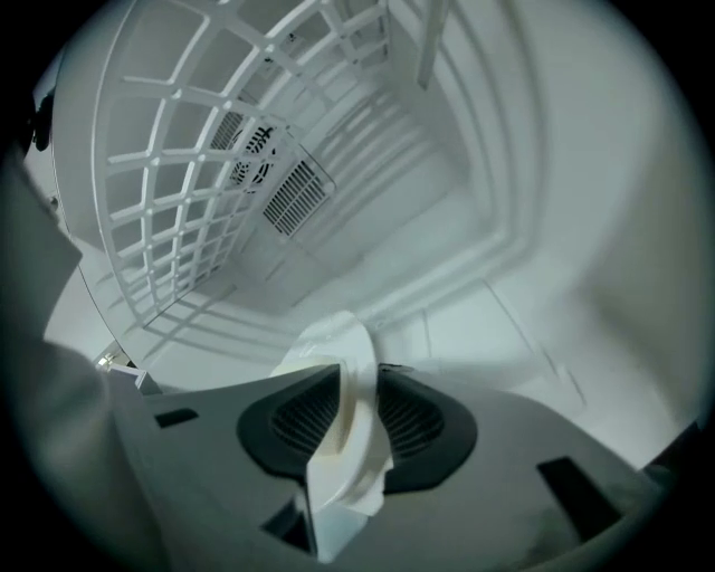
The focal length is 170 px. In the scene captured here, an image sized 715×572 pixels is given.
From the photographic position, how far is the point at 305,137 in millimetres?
139

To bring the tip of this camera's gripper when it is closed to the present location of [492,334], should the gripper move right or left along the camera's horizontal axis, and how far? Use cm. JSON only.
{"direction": "right", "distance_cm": 9.5}

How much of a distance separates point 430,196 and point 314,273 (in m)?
0.166

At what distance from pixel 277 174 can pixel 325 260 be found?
0.118 meters

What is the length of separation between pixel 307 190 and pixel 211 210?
100mm

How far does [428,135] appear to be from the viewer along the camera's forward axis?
0.116 m

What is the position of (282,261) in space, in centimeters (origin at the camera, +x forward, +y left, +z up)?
(22.6, 10.8, 3.0)

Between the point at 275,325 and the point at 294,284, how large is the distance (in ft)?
0.290

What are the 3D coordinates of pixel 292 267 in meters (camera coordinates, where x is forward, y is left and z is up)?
(0.227, 0.092, 0.022)

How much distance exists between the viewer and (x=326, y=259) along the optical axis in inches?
8.21

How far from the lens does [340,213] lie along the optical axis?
0.177 m

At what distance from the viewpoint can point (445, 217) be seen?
152 mm

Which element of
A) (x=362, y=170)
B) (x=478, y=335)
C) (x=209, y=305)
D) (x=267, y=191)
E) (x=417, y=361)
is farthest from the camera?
(x=209, y=305)

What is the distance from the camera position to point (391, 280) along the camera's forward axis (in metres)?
0.194

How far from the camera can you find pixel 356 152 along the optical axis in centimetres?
14.1

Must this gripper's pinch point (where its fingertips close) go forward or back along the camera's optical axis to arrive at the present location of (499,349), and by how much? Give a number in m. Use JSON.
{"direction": "back", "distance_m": 0.026}

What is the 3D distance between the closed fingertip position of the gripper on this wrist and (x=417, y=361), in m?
0.055

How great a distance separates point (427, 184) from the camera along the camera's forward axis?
14.2 cm

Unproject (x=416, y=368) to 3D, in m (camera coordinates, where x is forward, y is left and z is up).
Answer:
(0.117, -0.044, -0.064)

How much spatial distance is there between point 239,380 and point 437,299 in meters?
0.267

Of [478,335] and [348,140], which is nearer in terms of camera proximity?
[478,335]

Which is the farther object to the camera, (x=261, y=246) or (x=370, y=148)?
(x=261, y=246)

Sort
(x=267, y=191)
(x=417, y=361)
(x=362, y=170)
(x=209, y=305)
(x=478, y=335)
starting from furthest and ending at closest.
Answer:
1. (x=209, y=305)
2. (x=267, y=191)
3. (x=362, y=170)
4. (x=417, y=361)
5. (x=478, y=335)

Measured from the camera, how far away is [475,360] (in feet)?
0.291

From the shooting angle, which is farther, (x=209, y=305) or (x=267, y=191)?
(x=209, y=305)

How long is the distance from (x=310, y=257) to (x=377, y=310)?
0.108 metres

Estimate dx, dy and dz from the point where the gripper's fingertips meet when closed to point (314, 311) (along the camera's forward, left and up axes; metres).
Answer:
(0.149, 0.061, 0.010)
